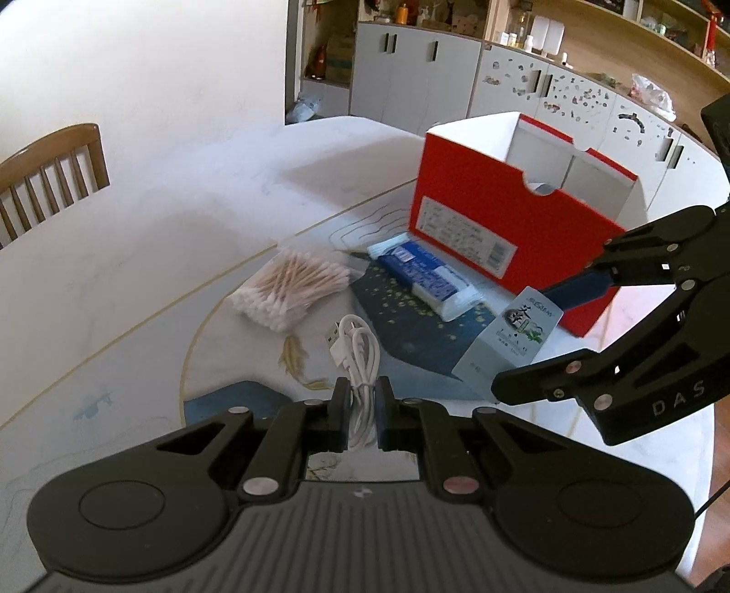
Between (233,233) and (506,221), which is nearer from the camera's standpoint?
(506,221)

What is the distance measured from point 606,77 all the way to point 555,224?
2.019m

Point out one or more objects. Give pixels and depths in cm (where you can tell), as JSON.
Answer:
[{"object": "counter", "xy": [151, 256], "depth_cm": 28.9}, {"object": "white USB cable", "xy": [358, 361]}, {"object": "red shoebox", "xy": [493, 228], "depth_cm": 27.7}]

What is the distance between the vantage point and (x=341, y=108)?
7.852 ft

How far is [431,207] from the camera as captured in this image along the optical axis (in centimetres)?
31.0

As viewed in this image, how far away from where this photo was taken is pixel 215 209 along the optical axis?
349 mm

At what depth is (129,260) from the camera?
282 mm

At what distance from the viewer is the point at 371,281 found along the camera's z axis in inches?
11.40

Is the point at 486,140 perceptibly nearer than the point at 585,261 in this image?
No

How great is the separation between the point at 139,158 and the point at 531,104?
6.154 ft

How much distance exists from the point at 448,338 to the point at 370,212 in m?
0.181

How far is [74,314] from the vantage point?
22.9 centimetres

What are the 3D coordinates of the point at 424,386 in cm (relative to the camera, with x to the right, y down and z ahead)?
(4.1, 5.2, 22.2)

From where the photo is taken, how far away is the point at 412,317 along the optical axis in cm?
26.5

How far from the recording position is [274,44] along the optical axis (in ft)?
3.072

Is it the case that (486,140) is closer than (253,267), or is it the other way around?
(253,267)

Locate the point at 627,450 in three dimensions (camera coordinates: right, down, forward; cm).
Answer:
(21.0, 11.3, 19.3)

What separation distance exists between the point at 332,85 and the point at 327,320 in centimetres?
272.1
